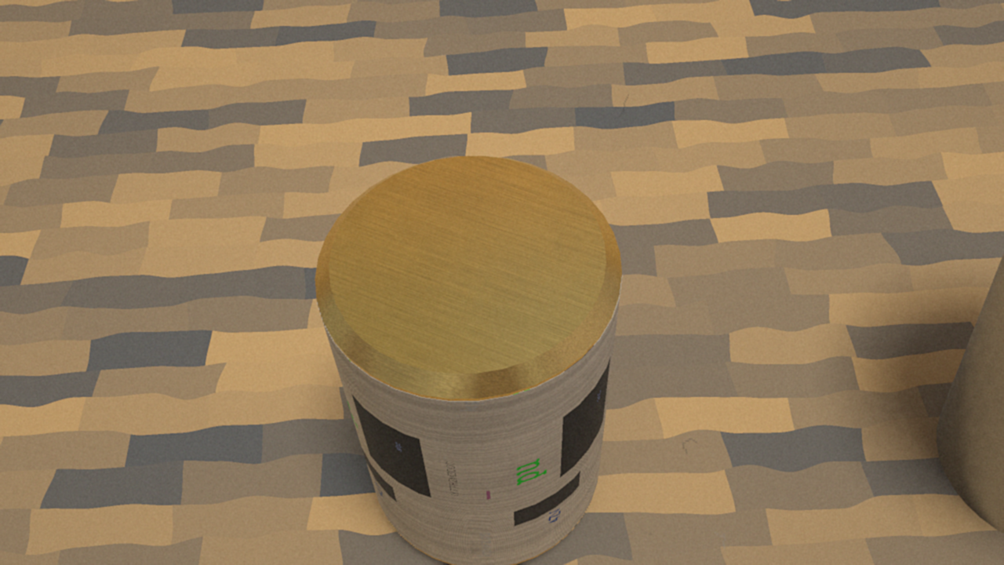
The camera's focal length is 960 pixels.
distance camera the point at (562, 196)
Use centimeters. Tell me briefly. Looks like 23.9 cm.
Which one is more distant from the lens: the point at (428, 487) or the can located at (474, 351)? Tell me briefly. The point at (428, 487) is further.
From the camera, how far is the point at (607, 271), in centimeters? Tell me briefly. Roughly 22.5 cm from the viewpoint.
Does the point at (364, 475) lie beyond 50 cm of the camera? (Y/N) N
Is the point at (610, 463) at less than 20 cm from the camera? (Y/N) N
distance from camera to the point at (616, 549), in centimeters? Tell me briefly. Close to 29.8 cm.
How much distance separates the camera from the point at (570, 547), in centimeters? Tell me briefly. The camera is 29.8 cm from the point at (570, 547).
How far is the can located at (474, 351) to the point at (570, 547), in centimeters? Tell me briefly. 11.3 cm or so.
